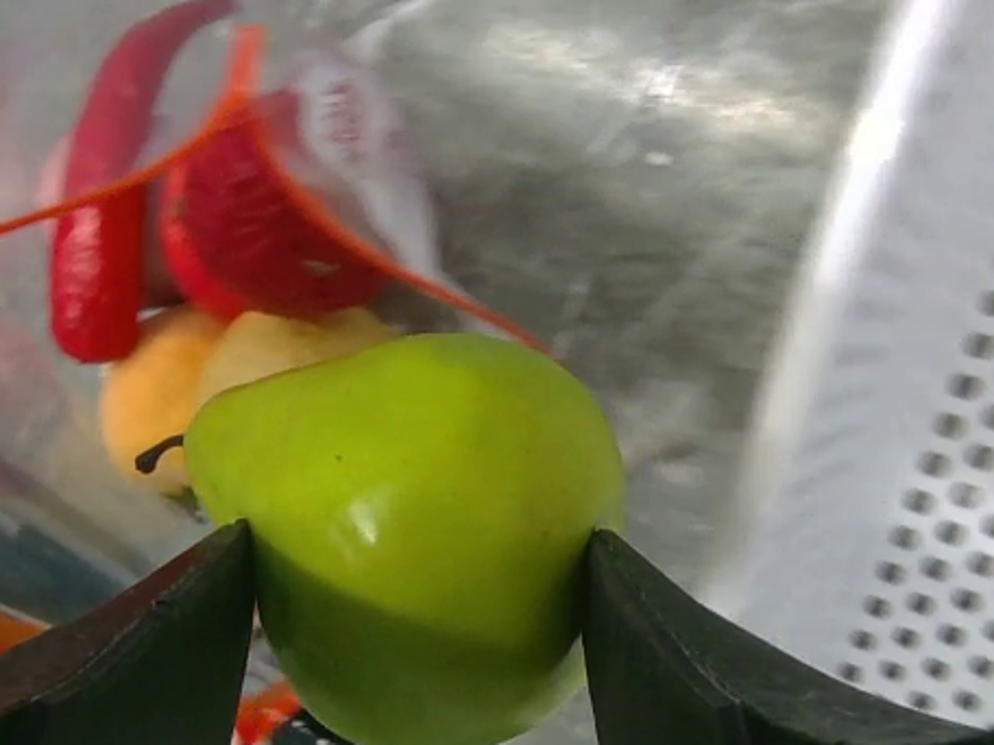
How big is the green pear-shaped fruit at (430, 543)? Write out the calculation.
Physical span ≈ 6.9 cm
Endpoints: (365, 350), (496, 740)
Span in pixels = √((496 - 365)² + (740 - 350)²) = 411 px
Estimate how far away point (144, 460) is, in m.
0.304
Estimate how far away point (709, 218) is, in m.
0.272
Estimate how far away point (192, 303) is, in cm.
31.2
